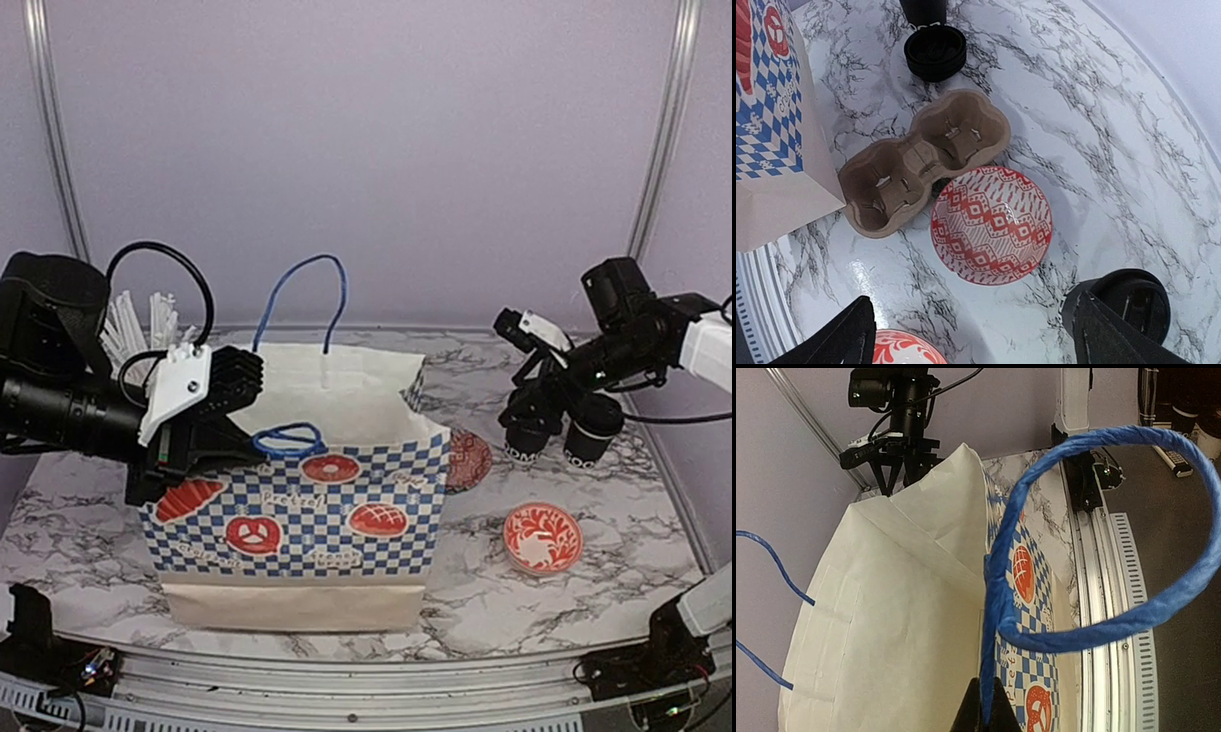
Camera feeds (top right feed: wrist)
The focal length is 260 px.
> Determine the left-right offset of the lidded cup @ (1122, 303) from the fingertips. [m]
right 0.112 m
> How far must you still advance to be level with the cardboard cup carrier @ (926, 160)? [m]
0.208 m
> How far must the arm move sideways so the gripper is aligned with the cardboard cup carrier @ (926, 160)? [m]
left 0.052 m
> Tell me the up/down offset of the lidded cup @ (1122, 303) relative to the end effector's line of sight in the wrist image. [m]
down 0.065 m
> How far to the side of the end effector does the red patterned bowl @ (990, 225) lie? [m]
right 0.020 m
